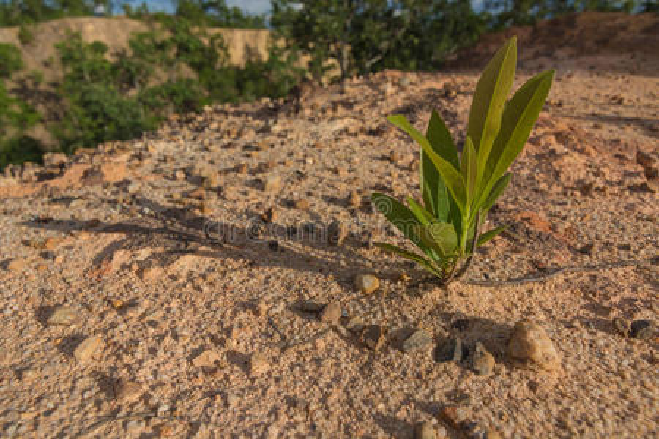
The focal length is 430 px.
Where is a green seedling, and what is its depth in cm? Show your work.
Pixel: (466, 169)
Opposite edges: (416, 262), (516, 40)
Apparent size = √((516 − 416)² + (262 − 40)²) = 243 px
True size ≈ 17.2 cm
Distance from the camera = focal length × true size / apparent size = 430 × 17.2 / 243 = 30.4 cm
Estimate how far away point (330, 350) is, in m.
0.335
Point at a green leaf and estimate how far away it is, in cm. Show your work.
Pixel: (491, 98)
Opposite edges: (479, 167), (510, 38)
Apparent size = √((510 − 479)² + (167 − 38)²) = 133 px
True size ≈ 8.3 cm
Distance from the camera = focal length × true size / apparent size = 430 × 8.3 / 133 = 26.8 cm
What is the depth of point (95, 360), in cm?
33.8
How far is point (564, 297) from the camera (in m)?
0.371
